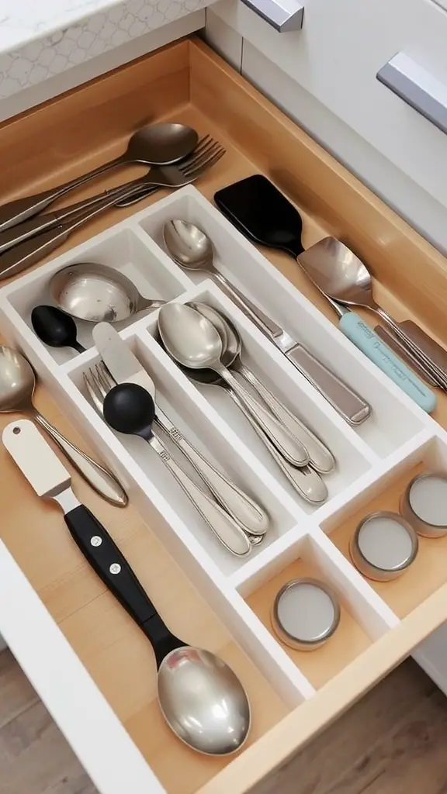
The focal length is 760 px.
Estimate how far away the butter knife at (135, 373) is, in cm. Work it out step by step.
Edge pixels: (93, 329), (263, 536)
Actual size across the view: about 24.8 cm
Size in the image = sqrt((263 - 93)^2 + (536 - 329)^2) = 268 px
Depth = focal length * actual size / size in the image = 760 * 24.8 / 268 = 70.3 cm
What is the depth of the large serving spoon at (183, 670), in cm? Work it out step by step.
Edge pixels: (34, 424), (229, 754)
Actual size across the view: about 30.7 cm
Size in the image = sqrt((229 - 34)^2 + (754 - 424)^2) = 383 px
Depth = focal length * actual size / size in the image = 760 * 30.7 / 383 = 60.9 cm
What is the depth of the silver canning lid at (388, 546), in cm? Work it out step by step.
Edge pixels: (383, 511), (383, 581)
Actual size across the view: about 6.1 cm
Size in the image = 581 - 511 = 70 px
Depth = focal length * actual size / size in the image = 760 * 6.1 / 70 = 66.2 cm
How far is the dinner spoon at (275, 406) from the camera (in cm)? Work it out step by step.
Edge pixels: (197, 302), (327, 473)
Actual size across the view: about 20.7 cm
Size in the image = sqrt((327 - 197)^2 + (473 - 302)^2) = 215 px
Depth = focal length * actual size / size in the image = 760 * 20.7 / 215 = 73.2 cm
